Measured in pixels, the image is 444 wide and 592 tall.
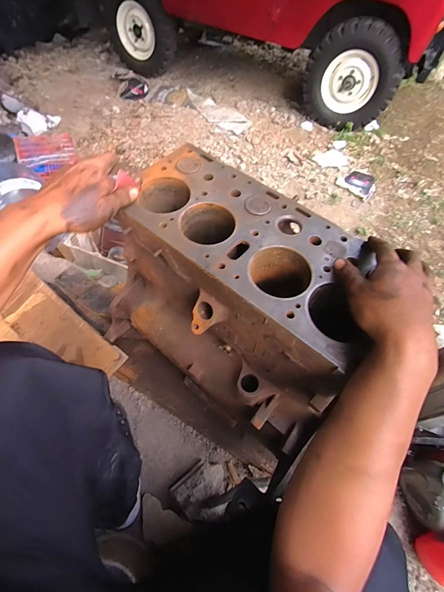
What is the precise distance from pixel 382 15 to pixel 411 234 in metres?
1.384

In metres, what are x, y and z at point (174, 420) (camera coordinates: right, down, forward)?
(-0.121, 0.318, 0.720)

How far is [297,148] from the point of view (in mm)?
2276

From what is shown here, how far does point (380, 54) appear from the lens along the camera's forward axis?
191.6 cm

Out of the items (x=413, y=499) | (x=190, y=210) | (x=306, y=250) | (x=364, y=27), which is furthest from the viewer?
(x=364, y=27)

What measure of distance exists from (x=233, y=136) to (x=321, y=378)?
8.235 feet

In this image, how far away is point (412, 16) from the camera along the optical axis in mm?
1696

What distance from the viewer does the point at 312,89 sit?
7.303 ft

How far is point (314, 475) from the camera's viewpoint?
0.276 metres

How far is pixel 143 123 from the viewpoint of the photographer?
241.8 cm

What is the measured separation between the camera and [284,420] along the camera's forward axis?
502 millimetres

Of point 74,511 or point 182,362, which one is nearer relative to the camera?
point 74,511

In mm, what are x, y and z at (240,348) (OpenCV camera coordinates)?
(32, 90, 479)

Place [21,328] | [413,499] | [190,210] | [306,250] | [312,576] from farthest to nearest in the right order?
[21,328] > [413,499] > [190,210] > [306,250] > [312,576]

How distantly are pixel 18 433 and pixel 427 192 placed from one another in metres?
2.467

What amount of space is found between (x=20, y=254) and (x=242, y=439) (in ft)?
1.973

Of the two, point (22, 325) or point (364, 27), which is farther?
point (364, 27)

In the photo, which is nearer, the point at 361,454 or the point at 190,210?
the point at 361,454

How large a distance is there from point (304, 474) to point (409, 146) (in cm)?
277.5

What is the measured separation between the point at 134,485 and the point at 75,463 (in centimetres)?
21.8

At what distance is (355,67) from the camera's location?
2.038 m

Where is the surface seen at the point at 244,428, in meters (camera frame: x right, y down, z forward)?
(0.055, 0.320, 0.681)

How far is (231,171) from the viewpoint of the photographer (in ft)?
1.482
